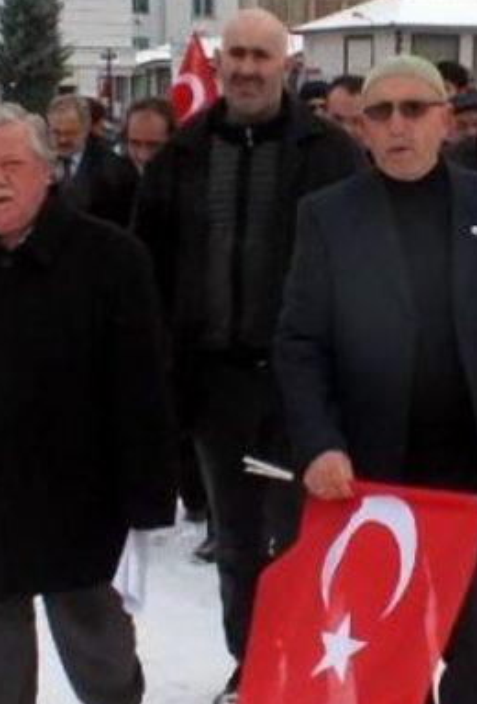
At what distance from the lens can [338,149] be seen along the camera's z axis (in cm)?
483

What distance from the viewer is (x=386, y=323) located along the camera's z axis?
3.89m

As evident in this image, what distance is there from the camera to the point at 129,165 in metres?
7.43

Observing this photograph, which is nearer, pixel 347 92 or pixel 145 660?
pixel 145 660

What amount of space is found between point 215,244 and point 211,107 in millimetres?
480

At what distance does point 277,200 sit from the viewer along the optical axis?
4.76m

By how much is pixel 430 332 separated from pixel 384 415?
0.25 m

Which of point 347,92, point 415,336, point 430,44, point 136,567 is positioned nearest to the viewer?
point 415,336

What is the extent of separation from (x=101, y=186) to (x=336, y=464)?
3.79m

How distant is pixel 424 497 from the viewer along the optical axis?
3862 millimetres

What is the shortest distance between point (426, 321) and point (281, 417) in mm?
992

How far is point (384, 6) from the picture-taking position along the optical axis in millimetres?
78326

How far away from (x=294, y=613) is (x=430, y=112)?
1.36 meters

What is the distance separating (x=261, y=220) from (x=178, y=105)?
456cm

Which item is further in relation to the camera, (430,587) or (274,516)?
(274,516)

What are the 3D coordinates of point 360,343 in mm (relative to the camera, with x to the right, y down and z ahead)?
(312, -21, 3925)

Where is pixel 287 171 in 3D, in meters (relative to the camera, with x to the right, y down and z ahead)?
(0.15, -0.56, 4.77)

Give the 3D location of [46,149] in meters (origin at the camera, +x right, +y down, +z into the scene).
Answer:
(-0.52, -0.55, 4.20)

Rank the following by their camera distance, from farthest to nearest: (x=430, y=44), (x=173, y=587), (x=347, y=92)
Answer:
(x=430, y=44)
(x=347, y=92)
(x=173, y=587)

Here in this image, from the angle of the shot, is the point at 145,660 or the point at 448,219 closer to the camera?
the point at 448,219

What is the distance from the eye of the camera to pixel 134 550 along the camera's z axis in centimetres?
461

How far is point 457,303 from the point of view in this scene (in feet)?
12.6

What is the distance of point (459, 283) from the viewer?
12.7 ft
